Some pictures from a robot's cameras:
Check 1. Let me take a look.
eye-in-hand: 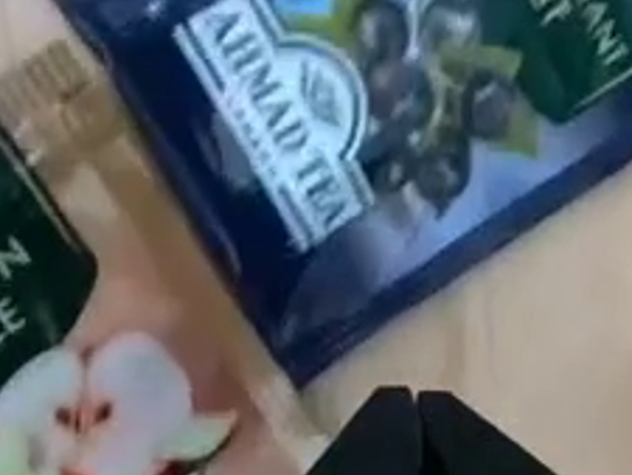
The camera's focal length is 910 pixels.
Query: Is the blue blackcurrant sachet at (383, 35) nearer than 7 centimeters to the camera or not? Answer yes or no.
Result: no
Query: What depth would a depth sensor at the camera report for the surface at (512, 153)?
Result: about 12.8 centimeters
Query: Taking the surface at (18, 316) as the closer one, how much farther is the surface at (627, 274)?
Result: about 2.6 centimeters
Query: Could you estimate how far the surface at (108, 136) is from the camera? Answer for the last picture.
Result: about 11.4 centimeters
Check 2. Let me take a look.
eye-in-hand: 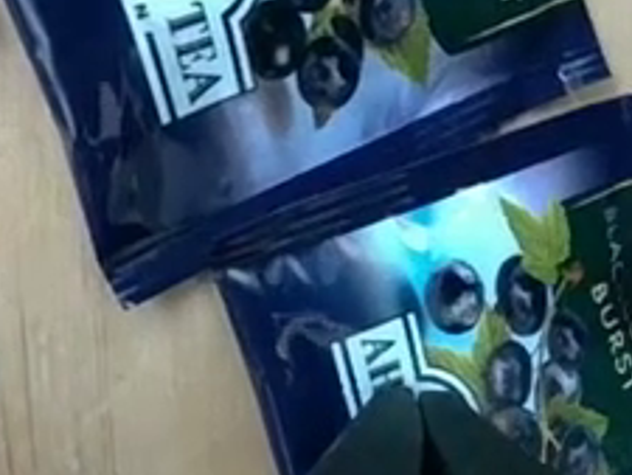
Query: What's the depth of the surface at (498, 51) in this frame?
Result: about 11.0 centimeters
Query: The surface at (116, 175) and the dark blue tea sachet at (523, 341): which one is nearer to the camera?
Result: the surface at (116, 175)
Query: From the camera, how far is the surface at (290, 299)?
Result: about 10.1 centimeters
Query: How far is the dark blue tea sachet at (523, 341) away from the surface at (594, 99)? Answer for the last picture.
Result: about 3.3 centimeters
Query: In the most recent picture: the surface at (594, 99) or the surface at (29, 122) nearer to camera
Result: the surface at (29, 122)
